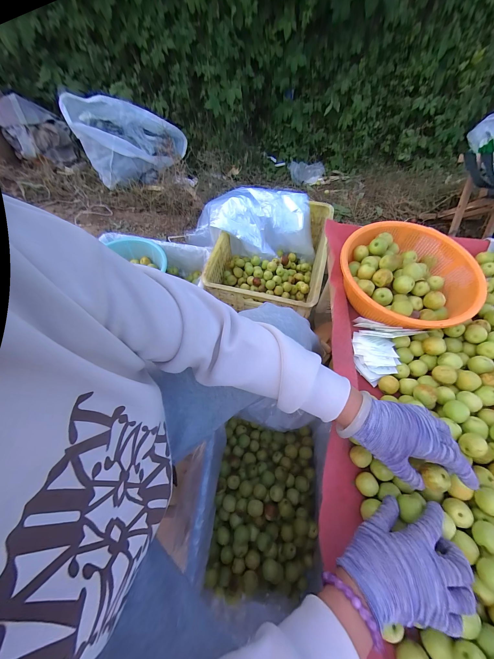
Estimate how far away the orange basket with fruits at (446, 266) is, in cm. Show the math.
Edge pixels: (342, 277), (485, 278)
Physical size ~ 30.3 cm
Apparent size = sqrt((485 - 342)**2 + (278 - 277)**2) = 143 px
Focal length ~ 240 px
Distance from the camera = focal length * physical size / apparent size = 240 * 30.3 / 143 = 50.9 cm
